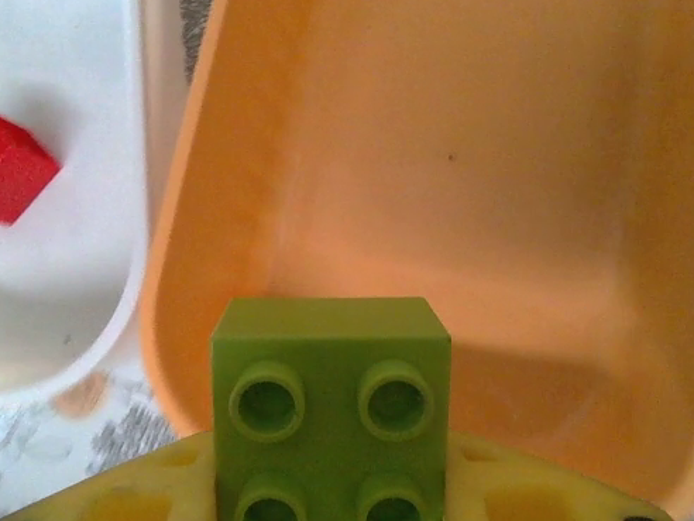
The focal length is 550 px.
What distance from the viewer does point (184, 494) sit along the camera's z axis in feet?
0.226

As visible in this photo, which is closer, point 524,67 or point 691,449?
point 691,449

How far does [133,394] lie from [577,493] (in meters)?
0.204

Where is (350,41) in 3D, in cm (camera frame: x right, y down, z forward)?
(0.1, -9.3, 23.3)

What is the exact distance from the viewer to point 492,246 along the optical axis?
21.1cm

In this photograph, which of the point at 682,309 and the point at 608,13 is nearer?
the point at 682,309

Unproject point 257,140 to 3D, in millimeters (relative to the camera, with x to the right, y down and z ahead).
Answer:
(-35, -46, 210)

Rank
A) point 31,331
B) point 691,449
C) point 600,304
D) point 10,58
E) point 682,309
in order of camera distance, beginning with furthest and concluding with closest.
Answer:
point 10,58, point 31,331, point 600,304, point 682,309, point 691,449

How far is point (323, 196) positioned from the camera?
225 millimetres

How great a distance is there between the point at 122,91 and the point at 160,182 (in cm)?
10.0

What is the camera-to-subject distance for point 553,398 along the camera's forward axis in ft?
0.655

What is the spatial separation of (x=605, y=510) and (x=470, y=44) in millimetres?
199

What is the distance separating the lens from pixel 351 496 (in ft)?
0.237

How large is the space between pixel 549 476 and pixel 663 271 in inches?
5.19

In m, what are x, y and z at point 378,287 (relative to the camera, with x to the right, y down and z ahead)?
(0.012, 0.010, 0.217)

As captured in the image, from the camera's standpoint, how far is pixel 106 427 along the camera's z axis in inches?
9.12

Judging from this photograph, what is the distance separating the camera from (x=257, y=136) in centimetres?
20.9

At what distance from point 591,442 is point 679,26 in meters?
0.149

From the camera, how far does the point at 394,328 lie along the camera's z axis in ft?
0.237

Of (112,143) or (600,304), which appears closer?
(600,304)

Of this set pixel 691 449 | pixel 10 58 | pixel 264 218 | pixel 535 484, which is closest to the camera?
pixel 535 484

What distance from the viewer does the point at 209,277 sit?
19.2 centimetres

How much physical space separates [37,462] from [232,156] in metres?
0.163
